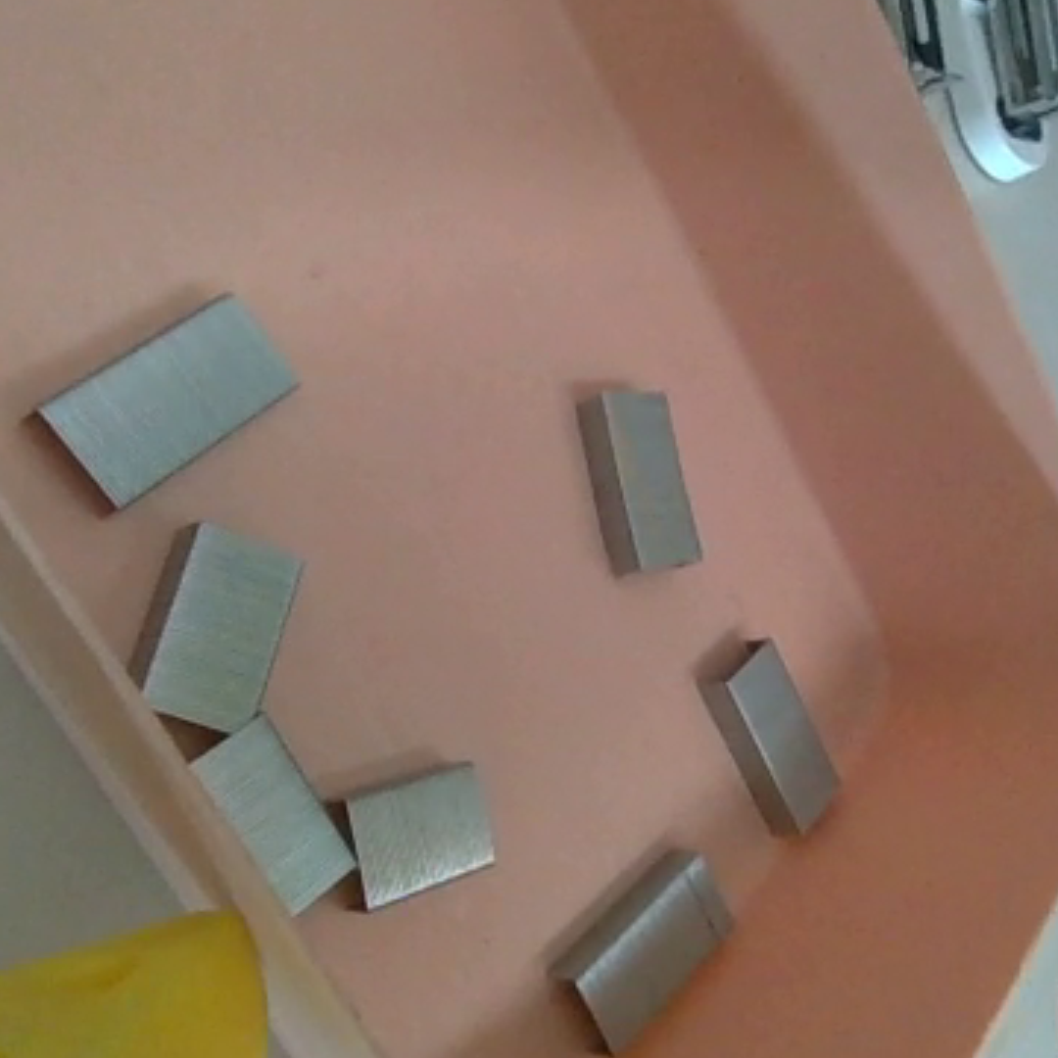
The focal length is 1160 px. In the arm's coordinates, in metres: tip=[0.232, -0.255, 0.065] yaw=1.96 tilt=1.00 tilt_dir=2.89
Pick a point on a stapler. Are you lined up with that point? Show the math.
Stapler: pixel (997, 19)
Spot straight below the gripper: (365, 948)
Error right in the image ≈ 0.129 m
Error up in the image ≈ 0.185 m
Image right, in the arm's axes = (cos(yaw), sin(yaw)) = (cos(1.96), sin(1.96)) = (-0.379, 0.925)
Image up, in the arm's axes = (-sin(yaw), cos(yaw)) = (-0.925, -0.379)
Move = error right × image right + error up × image up = 0.129 × (-0.379, 0.925) + 0.185 × (-0.925, -0.379) = (-0.220, 0.049) m
Target = tip + move = (0.232, -0.255) + (-0.220, 0.049) = (0.012, -0.206) m
Length of the move = √((-0.220)² + 0.049²) = 0.225 m
Lined up (within 0.02 m)? 0.225 ≥ 0.02, so no
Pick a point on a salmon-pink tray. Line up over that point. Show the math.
Salmon-pink tray: pixel (953, 424)
Spot straight below the gripper: (365, 948)
Error right in the image ≈ 0.076 m
Error up in the image ≈ 0.073 m
Image right, in the arm's axes = (cos(yaw), sin(yaw)) = (cos(1.96), sin(1.96)) = (-0.379, 0.925)
Image up, in the arm's axes = (-sin(yaw), cos(yaw)) = (-0.925, -0.379)
Move = error right × image right + error up × image up = 0.076 × (-0.379, 0.925) + 0.073 × (-0.925, -0.379) = (-0.096, 0.043) m
Target = tip + move = (0.232, -0.255) + (-0.096, 0.043) = (0.136, -0.212) m
Length of the move = √((-0.096)² + 0.043²) = 0.105 m
Lined up already (within 0.02 m)? 0.105 ≥ 0.02, so no
